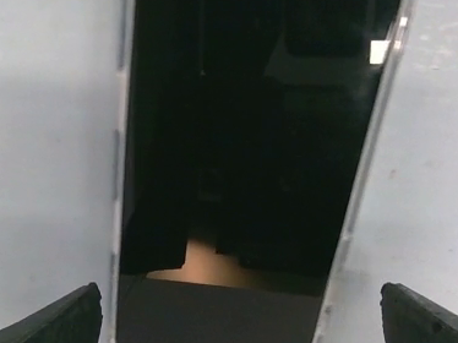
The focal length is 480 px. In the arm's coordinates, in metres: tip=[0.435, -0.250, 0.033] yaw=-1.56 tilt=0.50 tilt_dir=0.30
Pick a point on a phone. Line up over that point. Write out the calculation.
Phone: pixel (262, 45)
Spot straight below the gripper: (245, 272)
Offset right in the picture ≈ 0.006 m
Offset up in the picture ≈ 0.070 m
Picture right, in the arm's axes = (cos(yaw), sin(yaw)) = (cos(-1.56), sin(-1.56)) = (0.011, -1.000)
Picture up, in the arm's axes = (-sin(yaw), cos(yaw)) = (1.000, 0.011)
Move = offset right * picture right + offset up * picture up = 0.006 * (0.011, -1.000) + 0.070 * (1.000, 0.011) = (0.070, -0.005) m
New position = tip + move = (0.435, -0.250) + (0.070, -0.005) = (0.505, -0.255) m
Length of the move = sqrt(0.070^2 + (-0.005)^2) = 0.070 m
Already lined up (within 0.02 m)? 0.070 >= 0.02, so no
